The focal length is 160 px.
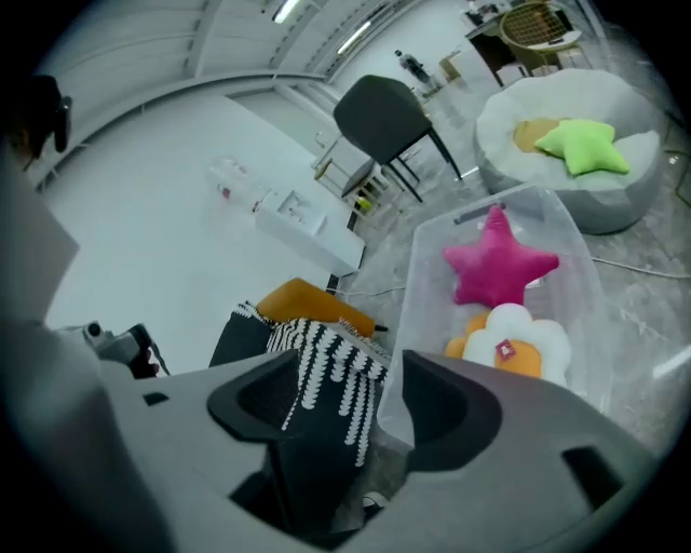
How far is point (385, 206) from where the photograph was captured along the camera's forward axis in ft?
4.935

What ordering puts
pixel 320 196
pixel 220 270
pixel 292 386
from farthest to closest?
pixel 320 196 → pixel 220 270 → pixel 292 386

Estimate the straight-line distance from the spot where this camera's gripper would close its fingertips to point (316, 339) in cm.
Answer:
45.4

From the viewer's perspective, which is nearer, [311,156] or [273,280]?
[273,280]

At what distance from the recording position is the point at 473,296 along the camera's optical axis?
0.482 meters

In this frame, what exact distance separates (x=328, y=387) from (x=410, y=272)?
43.1 centimetres

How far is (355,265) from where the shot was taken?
126.8 centimetres

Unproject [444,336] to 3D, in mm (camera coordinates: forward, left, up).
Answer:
(530, -358, -244)

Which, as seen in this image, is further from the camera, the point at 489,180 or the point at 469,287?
the point at 489,180

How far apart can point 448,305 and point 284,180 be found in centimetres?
166.3

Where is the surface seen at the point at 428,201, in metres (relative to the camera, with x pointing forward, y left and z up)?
(1.053, -0.578, 0.498)

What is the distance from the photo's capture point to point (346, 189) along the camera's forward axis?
1273 millimetres

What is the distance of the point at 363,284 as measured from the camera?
115.2 cm

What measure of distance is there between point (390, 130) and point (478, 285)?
852 millimetres

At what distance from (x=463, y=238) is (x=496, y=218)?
0.140m

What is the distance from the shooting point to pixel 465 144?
3.218 feet

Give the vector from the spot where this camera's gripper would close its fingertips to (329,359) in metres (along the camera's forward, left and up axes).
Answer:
(0.364, 0.048, -0.222)

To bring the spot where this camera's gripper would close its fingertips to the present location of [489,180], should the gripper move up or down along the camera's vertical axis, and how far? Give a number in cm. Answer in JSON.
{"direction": "up", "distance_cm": 50.0}

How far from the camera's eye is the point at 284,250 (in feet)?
4.012

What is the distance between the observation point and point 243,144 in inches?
47.82

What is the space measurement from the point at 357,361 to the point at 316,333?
6.45 inches

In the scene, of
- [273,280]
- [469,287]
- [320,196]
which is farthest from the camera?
[320,196]

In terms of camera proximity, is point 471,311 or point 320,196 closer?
point 471,311

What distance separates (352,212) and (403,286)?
4.415ft

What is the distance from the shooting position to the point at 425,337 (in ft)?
1.537

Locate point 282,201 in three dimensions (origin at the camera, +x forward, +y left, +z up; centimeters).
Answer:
(99.0, 43.0, 45.8)

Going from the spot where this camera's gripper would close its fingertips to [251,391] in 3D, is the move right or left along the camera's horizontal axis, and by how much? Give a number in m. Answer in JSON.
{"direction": "left", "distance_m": 0.030}
